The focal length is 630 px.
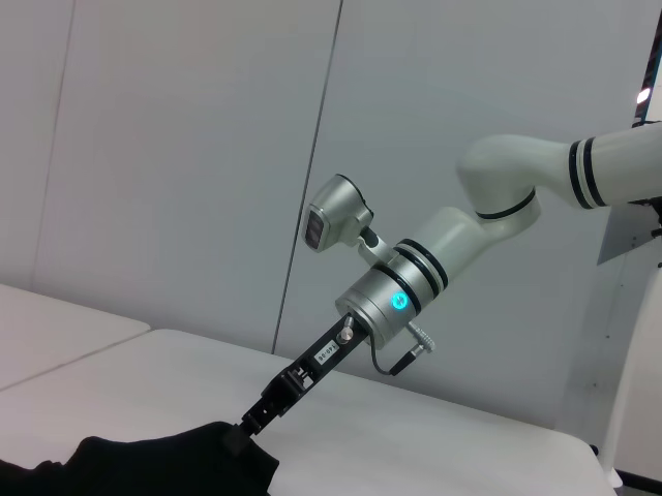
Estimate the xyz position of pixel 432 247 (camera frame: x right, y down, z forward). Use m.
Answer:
(0.094, -0.004, 0.543)

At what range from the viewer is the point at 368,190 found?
2.814 ft

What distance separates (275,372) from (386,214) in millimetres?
258

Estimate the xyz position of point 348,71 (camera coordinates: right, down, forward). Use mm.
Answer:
(33, -242, 850)

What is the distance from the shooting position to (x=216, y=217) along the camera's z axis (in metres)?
0.898

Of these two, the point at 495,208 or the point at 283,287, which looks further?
the point at 283,287

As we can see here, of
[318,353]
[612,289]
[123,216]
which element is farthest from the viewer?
[612,289]

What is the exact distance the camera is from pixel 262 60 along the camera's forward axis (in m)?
0.869

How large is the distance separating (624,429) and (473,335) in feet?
6.236

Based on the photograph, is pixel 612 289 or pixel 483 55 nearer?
pixel 483 55

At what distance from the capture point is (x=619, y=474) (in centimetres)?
242.3

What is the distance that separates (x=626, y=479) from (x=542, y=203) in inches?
80.16

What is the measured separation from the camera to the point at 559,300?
82.4 cm

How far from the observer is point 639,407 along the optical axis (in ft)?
7.827

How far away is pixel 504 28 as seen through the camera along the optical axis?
2.660 feet

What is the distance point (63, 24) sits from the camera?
2.998ft

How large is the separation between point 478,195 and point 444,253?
6.8 centimetres

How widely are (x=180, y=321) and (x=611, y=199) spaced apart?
0.621 m

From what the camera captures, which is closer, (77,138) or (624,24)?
(624,24)

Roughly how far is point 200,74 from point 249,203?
19.2 cm

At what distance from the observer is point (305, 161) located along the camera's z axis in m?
0.869

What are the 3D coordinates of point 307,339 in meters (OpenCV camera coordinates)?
(-0.023, 0.124, 0.889)

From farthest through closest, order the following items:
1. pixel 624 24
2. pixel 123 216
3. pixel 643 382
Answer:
pixel 643 382 > pixel 123 216 > pixel 624 24
